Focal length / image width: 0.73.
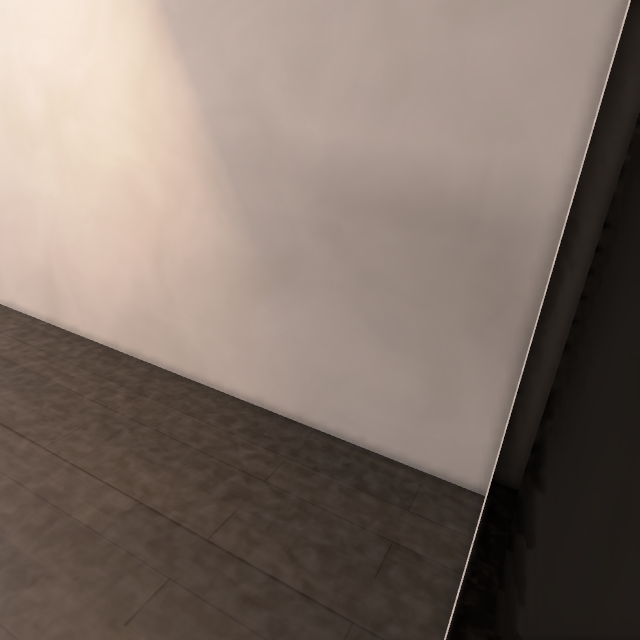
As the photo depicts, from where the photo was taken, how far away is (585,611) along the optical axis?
322mm

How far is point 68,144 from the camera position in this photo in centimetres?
171.6

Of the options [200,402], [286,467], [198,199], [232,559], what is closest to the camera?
[232,559]

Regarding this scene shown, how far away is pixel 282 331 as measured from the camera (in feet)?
4.952

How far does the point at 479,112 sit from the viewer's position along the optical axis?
1064 millimetres

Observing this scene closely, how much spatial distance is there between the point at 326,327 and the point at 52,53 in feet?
4.393

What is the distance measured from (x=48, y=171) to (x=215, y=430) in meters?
1.201

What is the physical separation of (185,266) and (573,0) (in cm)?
126.6

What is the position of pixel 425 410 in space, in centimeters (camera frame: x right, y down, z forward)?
(30.2, 25.9, 135.2)

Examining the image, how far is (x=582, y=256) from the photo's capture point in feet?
3.684

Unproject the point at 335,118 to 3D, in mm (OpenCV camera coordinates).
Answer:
(40, -521, 1223)

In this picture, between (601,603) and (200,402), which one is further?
(200,402)

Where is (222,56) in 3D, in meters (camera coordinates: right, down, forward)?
(-0.273, -0.737, 1.322)

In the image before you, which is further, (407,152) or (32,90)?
(32,90)

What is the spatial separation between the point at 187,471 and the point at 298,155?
931 millimetres

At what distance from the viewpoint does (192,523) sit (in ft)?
3.793

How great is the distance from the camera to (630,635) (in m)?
0.232

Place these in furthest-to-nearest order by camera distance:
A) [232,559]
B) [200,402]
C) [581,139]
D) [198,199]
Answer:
[200,402], [198,199], [232,559], [581,139]

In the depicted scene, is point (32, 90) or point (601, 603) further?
point (32, 90)

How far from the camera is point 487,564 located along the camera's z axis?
1.126m

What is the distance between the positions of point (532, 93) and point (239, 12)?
79.0 centimetres

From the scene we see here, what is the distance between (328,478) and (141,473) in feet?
1.700

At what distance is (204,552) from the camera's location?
3.553 feet
